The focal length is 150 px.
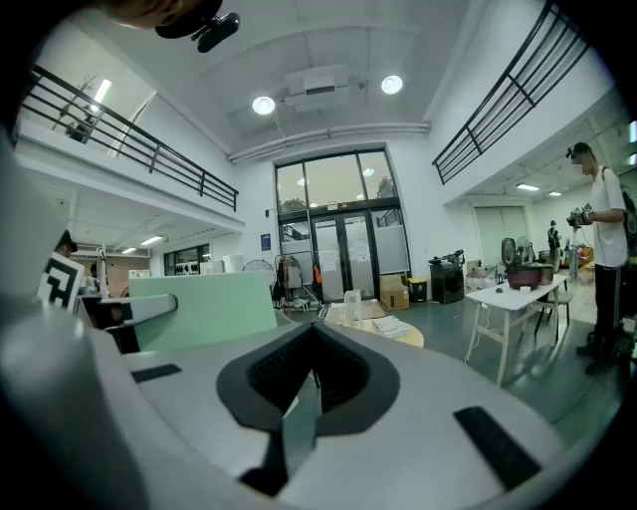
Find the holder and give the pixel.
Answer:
[351, 304]

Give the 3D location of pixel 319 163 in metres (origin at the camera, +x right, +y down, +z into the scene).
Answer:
(0.067, -2.661, 4.167)

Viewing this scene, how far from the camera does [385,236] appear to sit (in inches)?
146.64

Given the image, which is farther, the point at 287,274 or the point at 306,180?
the point at 306,180

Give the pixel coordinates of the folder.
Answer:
(199, 309)

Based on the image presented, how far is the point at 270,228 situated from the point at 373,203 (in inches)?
111.94

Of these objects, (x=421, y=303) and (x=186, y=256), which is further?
(x=186, y=256)

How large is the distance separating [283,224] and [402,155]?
12.831ft

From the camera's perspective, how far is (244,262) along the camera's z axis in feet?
12.94

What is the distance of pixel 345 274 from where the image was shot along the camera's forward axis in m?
3.78

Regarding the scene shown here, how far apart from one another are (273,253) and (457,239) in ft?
16.08

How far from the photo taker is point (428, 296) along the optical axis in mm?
3027

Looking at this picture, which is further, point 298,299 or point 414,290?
point 298,299

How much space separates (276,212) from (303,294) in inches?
93.34

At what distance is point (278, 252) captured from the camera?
12.645 ft

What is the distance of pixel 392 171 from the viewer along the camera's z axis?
3706 mm

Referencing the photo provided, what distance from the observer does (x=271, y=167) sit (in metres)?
4.02

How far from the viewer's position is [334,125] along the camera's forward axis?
3.65 m

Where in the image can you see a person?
(601, 229)

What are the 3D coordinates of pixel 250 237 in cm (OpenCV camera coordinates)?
(-187.7, -39.7, 396.5)
